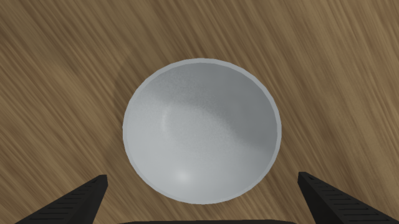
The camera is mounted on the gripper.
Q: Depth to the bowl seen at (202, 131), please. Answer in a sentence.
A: In camera coordinates, the bowl seen at (202, 131) has a depth of 23.2 cm.
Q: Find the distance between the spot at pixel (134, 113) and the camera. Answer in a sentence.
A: The camera is separated from the spot at pixel (134, 113) by 20.8 cm.
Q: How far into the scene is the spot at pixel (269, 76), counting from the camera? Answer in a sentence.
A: Relative to the camera, the spot at pixel (269, 76) sits at a depth of 22.1 cm.
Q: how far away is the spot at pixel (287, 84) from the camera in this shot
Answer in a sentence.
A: In camera coordinates, the spot at pixel (287, 84) has a depth of 22.3 cm.
